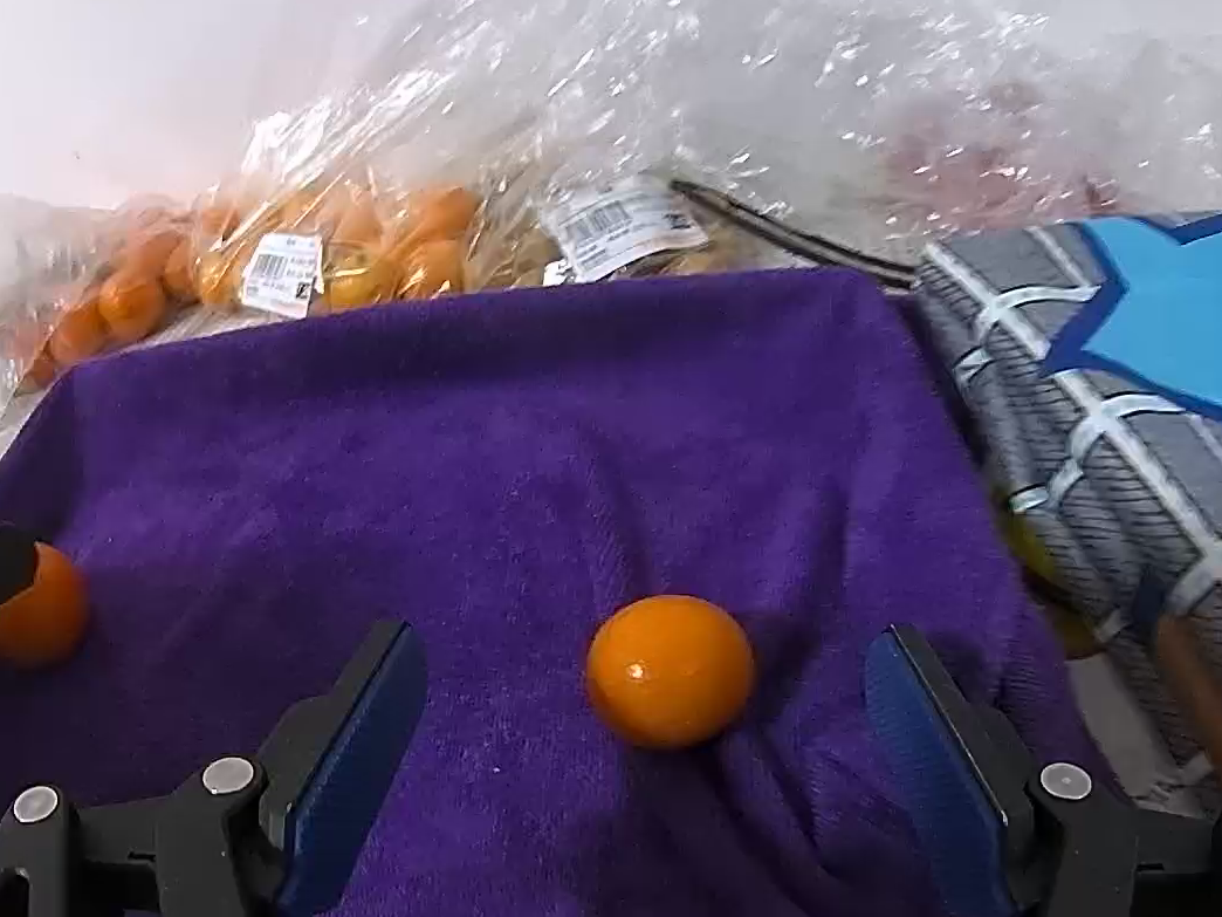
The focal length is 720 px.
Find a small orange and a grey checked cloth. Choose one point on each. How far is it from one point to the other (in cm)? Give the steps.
Small orange: at (668, 664), depth ≈ 13.3 cm
Grey checked cloth: at (1124, 490), depth ≈ 13.1 cm
Gap in the image plane ≈ 10.3 cm
Depth gap = 13.3 - 13.1 = 0.2 cm
Total distance = sqrt(gap in the image plane^2 + depth gap^2) = sqrt(10.3^2 + 0.2^2) = 10.3 cm
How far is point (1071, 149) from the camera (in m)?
0.255
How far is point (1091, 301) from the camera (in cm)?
17.2
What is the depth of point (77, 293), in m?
0.289
